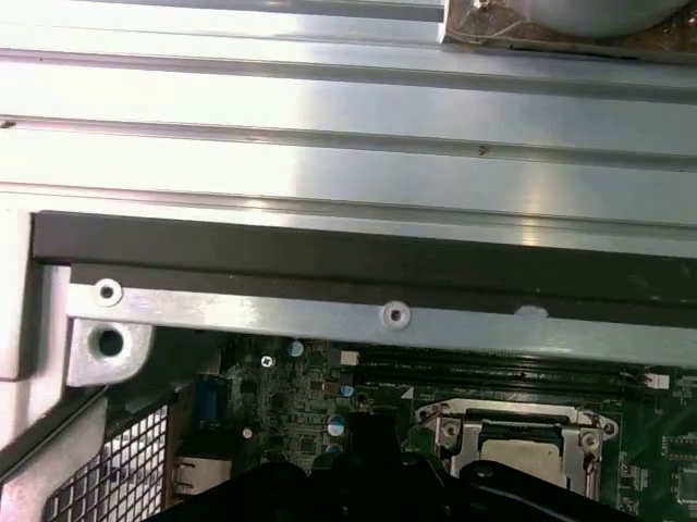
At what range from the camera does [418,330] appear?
73 millimetres

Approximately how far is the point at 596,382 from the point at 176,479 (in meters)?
0.207

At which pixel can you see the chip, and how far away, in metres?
[521,455], 0.210 metres

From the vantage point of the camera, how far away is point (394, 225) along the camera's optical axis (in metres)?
0.252

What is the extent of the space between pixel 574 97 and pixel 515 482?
23.1 cm

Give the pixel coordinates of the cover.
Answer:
[461, 433]

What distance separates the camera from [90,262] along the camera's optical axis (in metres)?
0.075

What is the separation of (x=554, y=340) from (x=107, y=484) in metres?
0.145

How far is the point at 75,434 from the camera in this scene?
0.090 m

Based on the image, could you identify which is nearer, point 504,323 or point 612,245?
point 504,323

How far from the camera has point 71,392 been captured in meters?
0.079

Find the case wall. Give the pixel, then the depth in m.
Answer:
(327, 262), 0.073 m

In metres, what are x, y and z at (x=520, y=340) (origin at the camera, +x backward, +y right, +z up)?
(-0.073, 0.030, -0.013)

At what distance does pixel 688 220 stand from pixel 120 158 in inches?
13.16

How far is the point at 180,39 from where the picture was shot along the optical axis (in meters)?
0.253

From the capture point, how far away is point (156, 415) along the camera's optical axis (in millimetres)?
174

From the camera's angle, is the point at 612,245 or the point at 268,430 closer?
the point at 268,430

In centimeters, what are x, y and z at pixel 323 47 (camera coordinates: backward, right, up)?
(-25.3, -1.3, 12.9)

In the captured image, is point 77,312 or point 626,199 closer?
point 77,312

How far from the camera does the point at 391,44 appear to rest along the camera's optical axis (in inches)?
9.95
